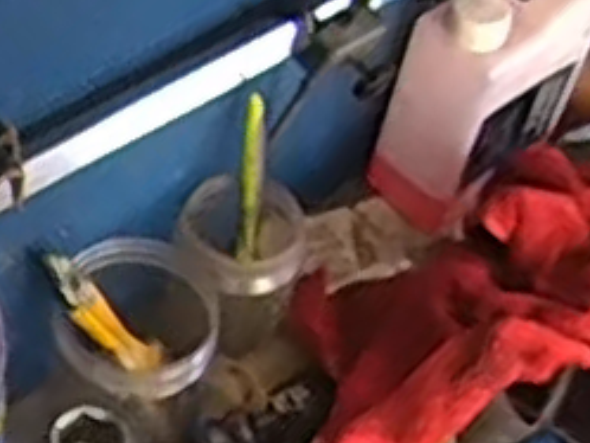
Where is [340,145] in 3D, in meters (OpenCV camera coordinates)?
(0.031, -0.053, 0.975)

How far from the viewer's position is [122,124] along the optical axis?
72.4 centimetres

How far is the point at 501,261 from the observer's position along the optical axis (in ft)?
2.846

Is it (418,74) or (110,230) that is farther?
(418,74)

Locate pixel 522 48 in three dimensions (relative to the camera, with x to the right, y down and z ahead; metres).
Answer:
(0.141, -0.109, 0.890)

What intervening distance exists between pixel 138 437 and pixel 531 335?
0.227 m

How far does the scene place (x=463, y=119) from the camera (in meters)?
0.911

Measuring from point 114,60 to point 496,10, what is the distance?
11.17 inches

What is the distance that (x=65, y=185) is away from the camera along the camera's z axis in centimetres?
72.8

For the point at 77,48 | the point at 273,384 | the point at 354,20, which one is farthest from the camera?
the point at 273,384

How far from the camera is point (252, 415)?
804mm

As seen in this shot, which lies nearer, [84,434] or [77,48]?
[77,48]

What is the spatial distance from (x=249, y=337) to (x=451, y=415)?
0.150 m

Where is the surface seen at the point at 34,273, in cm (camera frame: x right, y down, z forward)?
(-13.9, 2.8, 73.3)

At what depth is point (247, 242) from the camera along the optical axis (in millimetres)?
828

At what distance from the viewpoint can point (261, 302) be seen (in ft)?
2.751

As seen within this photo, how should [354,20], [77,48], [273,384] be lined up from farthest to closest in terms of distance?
[273,384]
[354,20]
[77,48]

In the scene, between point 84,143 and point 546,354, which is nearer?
point 84,143

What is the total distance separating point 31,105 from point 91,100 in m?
0.045

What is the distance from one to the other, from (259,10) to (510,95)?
22.8cm

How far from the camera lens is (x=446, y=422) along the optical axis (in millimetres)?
768

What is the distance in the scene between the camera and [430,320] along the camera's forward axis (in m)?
0.804

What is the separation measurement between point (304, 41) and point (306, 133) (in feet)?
0.753
